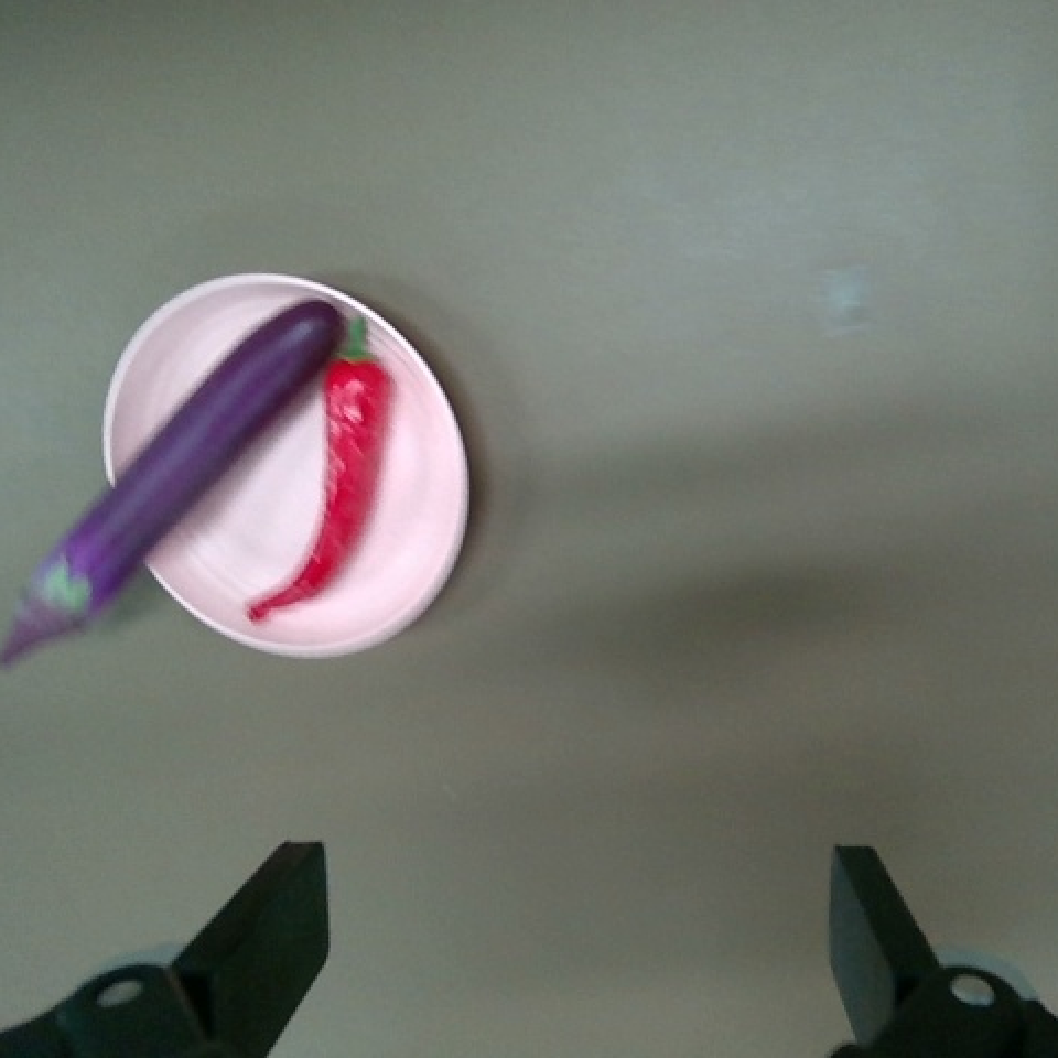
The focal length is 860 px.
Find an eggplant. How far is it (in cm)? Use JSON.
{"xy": [285, 353], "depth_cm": 41.2}
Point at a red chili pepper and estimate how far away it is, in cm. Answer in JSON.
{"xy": [358, 386], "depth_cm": 41.8}
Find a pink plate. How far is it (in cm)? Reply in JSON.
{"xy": [236, 549], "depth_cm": 47.5}
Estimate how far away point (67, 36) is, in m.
0.42
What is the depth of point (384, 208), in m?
0.42
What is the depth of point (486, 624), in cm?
47.1
